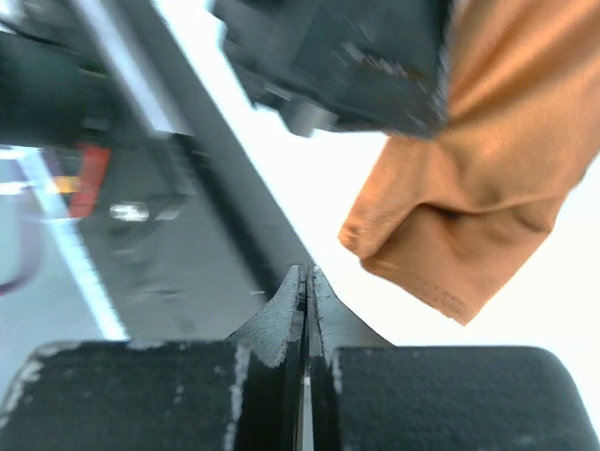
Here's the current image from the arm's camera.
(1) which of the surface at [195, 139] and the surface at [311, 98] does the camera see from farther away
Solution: the surface at [195, 139]
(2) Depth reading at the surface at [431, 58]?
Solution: 137 mm
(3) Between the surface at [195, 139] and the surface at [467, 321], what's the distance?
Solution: 199 mm
